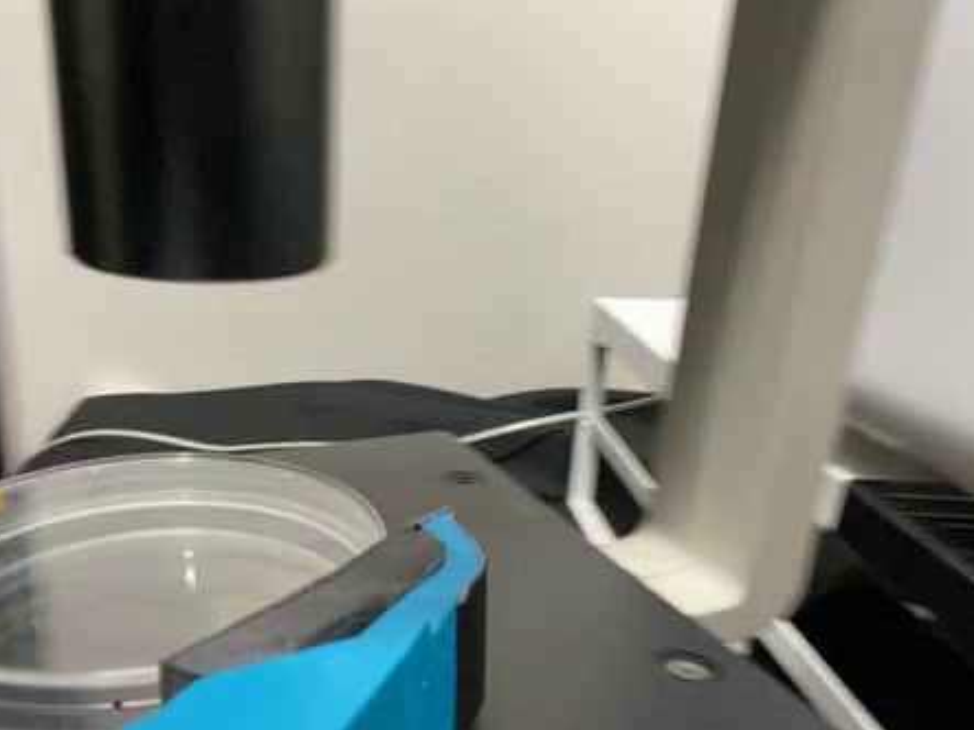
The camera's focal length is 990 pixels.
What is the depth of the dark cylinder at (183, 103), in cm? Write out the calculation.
True size ≈ 3.9 cm
Opposite edges: (60, 103), (326, 103)
Size in pixels = 326 - 60 = 266 px
Depth = focal length × true size / size in pixels = 990 × 3.9 / 266 = 14.5 cm
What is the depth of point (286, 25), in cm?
14.2
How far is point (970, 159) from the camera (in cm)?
30.2
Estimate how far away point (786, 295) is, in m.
0.22
